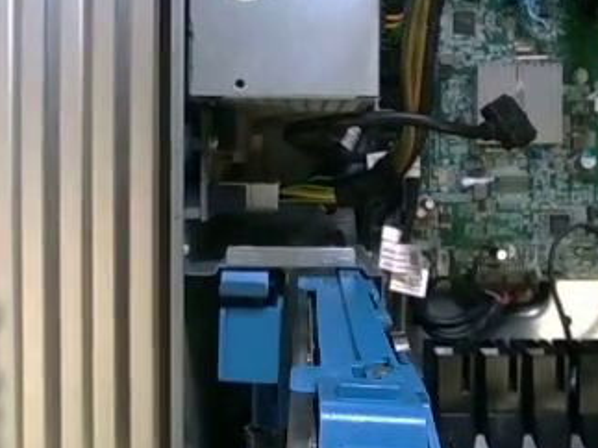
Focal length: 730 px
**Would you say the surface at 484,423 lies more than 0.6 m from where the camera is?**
nope

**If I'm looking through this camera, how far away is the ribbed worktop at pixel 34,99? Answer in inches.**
16.1 in, roughly.

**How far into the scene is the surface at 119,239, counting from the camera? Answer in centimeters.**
Roughly 41.5 cm from the viewpoint.

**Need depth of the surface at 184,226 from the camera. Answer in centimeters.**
I'd estimate 24.6 cm.

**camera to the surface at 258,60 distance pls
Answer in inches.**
9.4 in.

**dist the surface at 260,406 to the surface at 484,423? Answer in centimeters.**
That's roughly 10.4 cm.

